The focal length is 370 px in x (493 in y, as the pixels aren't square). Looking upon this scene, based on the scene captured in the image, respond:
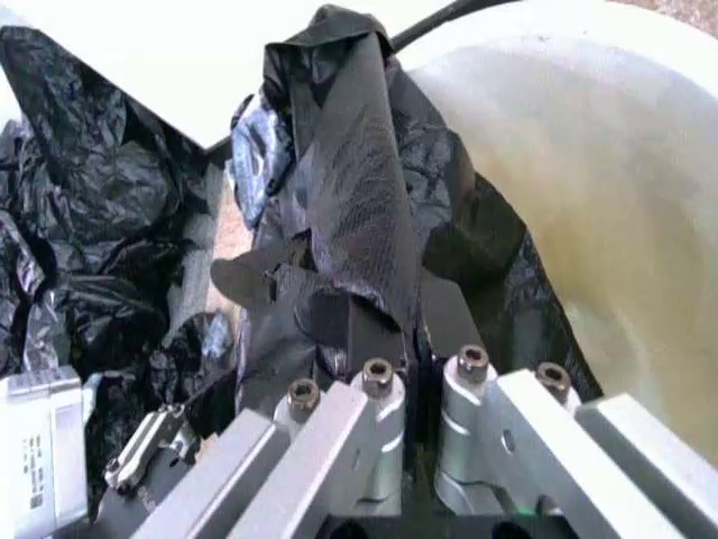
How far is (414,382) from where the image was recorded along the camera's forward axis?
0.098 meters

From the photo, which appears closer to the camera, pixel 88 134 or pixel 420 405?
pixel 420 405

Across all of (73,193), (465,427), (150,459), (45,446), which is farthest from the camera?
(73,193)

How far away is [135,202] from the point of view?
27.05 inches

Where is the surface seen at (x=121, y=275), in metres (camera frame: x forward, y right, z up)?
(0.701, -0.456, -0.003)

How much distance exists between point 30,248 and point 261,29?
513 mm

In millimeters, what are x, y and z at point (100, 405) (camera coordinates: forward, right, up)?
(614, -437, -170)

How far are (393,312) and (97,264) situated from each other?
762 millimetres

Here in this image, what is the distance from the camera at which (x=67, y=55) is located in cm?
65.0

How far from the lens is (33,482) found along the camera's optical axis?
12.7 centimetres

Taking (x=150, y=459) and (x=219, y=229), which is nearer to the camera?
(x=150, y=459)

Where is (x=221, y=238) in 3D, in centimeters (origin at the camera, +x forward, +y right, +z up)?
(74.6, -27.6, 5.4)

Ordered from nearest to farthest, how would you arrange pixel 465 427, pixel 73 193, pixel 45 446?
pixel 465 427 → pixel 45 446 → pixel 73 193

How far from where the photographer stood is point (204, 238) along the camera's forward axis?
0.773 m

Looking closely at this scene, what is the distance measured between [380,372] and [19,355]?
33.69 inches

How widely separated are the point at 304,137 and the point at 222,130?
62.4 centimetres

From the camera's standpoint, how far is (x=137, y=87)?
2.077 feet

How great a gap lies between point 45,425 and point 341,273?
4.49 inches

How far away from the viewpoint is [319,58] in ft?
0.576

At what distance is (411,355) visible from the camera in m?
0.099

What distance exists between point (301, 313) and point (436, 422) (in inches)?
2.32

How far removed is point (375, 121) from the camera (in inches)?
5.78

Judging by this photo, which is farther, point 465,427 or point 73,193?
point 73,193
